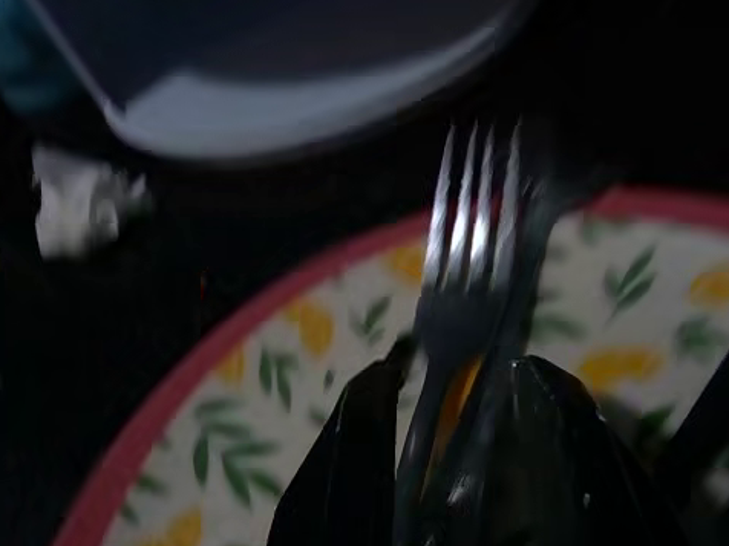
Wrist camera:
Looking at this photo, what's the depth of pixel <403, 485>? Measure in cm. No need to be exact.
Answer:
Somewhere near 14 cm.
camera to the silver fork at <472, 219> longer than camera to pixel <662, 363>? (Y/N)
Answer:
Y
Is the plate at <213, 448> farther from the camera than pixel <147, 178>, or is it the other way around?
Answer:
Pixel <147, 178> is the more distant one.
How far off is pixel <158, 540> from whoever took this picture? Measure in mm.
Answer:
Roughly 144 mm from the viewpoint.
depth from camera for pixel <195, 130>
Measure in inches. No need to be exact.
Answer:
11 in or so.
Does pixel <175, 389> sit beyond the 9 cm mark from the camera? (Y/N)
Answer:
Y
